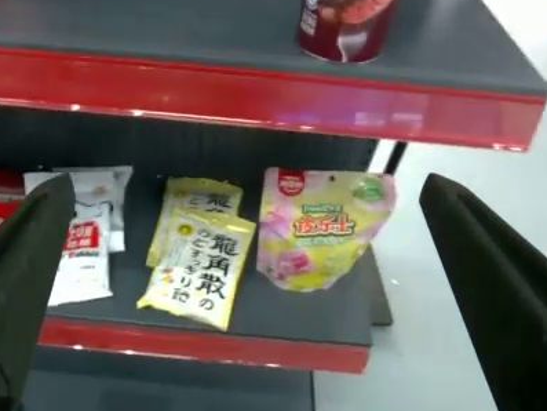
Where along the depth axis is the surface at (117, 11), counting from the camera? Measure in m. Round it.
The depth is 0.37 m.

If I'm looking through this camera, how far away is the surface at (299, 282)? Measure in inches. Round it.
Estimated at 28 in.

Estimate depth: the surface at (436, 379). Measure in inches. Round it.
49 in.

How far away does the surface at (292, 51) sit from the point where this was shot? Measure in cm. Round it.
About 35 cm.

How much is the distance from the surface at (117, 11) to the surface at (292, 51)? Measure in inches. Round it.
~6 in

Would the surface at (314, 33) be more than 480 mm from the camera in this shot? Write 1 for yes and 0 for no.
0

